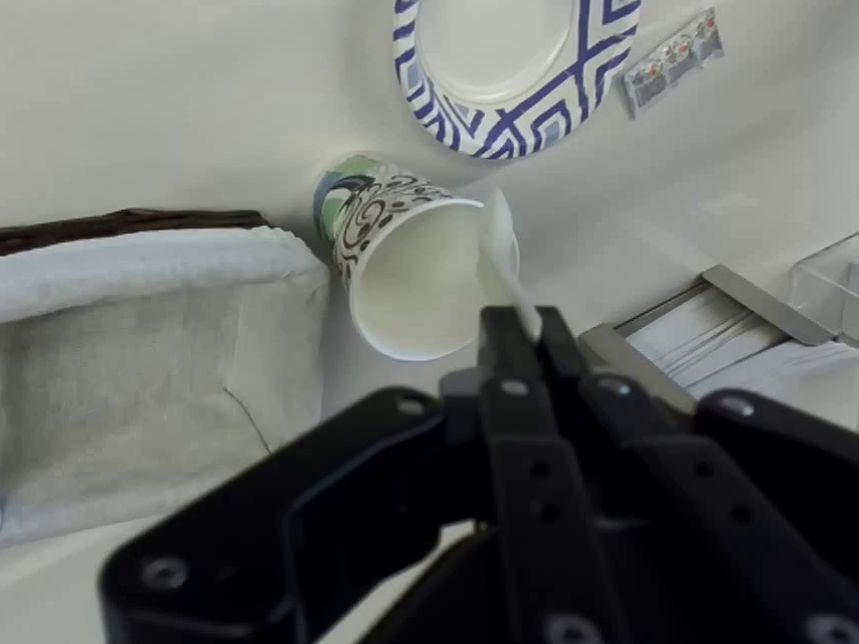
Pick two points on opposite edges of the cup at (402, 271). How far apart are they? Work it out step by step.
Real span ≈ 9.9 cm
Edge pixels: (394, 166), (410, 361)
Span in the image = √((410 - 394)² + (361 - 166)²) = 196 px
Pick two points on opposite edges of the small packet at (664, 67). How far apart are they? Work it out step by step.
Real span ≈ 7.3 cm
Edge pixels: (627, 94), (718, 30)
Span in the image = √((718 - 627)² + (94 - 30)²) = 111 px
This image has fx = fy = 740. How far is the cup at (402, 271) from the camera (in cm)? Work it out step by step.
Depth = focal length × real span / span in the image = 740 × 9.9 / 196 = 37.4 cm
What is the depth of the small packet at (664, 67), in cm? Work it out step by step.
Depth = focal length × real span / span in the image = 740 × 7.3 / 111 = 48.7 cm
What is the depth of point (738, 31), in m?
0.490
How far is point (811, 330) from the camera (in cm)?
51.7
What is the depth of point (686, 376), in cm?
53.5
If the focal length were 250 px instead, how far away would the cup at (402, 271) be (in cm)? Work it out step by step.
Depth = focal length × real span / span in the image = 250 × 9.9 / 196 = 12.6 cm
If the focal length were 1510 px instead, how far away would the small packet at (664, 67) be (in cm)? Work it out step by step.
Depth = focal length × real span / span in the image = 1510 × 7.3 / 111 = 99.3 cm
